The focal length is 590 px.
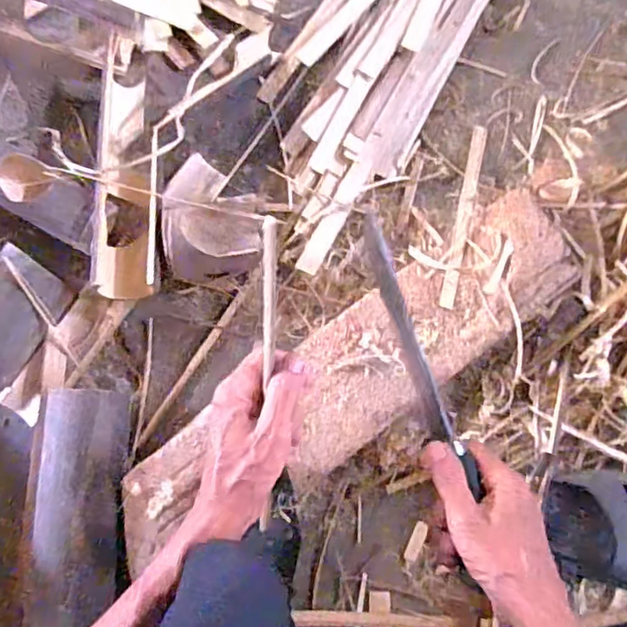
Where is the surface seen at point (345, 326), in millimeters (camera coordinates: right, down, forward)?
(33, 13, 606)

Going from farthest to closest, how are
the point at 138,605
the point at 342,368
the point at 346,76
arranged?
1. the point at 346,76
2. the point at 342,368
3. the point at 138,605

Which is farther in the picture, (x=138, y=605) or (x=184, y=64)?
(x=184, y=64)

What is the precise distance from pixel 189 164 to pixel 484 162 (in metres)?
0.341

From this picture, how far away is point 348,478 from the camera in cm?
61.7

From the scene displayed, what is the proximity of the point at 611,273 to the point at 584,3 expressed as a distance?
346 millimetres

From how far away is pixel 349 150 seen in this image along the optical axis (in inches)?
26.04

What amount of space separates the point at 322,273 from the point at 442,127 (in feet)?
0.749

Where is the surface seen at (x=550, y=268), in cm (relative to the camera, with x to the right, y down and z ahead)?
(24.5, -4.7, 61.2)

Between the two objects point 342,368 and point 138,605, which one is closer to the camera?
point 138,605

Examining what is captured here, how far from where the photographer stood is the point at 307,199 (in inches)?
26.08

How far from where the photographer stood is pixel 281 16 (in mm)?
722

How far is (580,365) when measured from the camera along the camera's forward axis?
630 mm

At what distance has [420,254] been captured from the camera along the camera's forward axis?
639 mm

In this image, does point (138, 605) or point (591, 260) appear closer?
point (138, 605)

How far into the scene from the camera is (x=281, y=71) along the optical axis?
27.96 inches

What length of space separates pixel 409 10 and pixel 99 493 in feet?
2.040

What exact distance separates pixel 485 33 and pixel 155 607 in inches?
27.81

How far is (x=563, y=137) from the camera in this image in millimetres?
687

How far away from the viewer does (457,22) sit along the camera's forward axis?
0.711 metres

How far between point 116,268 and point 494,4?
0.558 metres

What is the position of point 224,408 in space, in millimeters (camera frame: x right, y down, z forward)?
(-61, 65, 407)

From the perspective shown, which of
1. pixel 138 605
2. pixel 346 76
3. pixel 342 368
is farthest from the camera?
pixel 346 76
